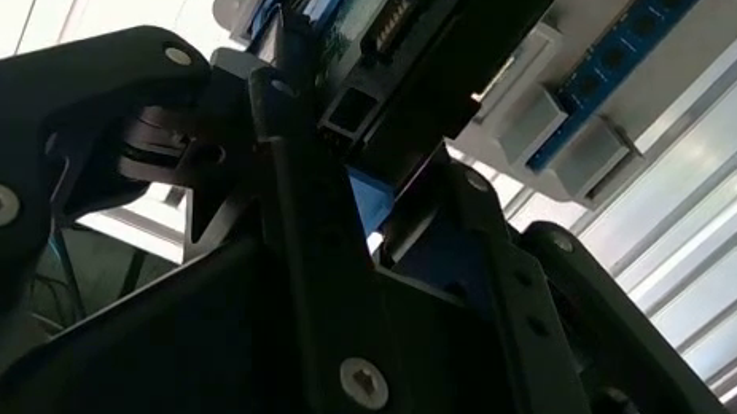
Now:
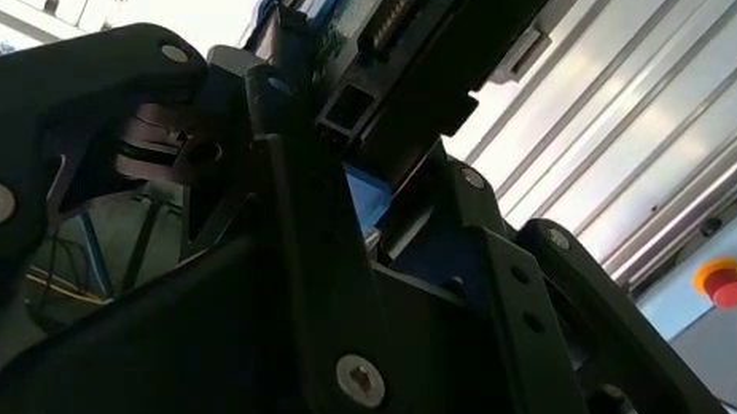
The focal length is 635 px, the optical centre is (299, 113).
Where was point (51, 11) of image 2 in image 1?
out of view
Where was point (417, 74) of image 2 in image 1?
moved
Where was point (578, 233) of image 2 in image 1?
hidden
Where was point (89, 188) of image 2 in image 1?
on the gripper
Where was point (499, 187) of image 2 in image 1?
hidden
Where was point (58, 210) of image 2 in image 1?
on the gripper
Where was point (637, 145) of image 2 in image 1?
out of view
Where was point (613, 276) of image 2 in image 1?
out of view
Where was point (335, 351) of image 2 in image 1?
on the gripper
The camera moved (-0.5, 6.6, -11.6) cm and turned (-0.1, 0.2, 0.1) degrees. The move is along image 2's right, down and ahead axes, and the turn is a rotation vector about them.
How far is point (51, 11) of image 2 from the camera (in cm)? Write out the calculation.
Same point in image 1: out of view, so can't triangulate
Depth by eye ~ 43.2 cm
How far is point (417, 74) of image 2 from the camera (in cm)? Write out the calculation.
Same point in image 1: it moved, so can't triangulate
Depth by eye ~ 11.4 cm
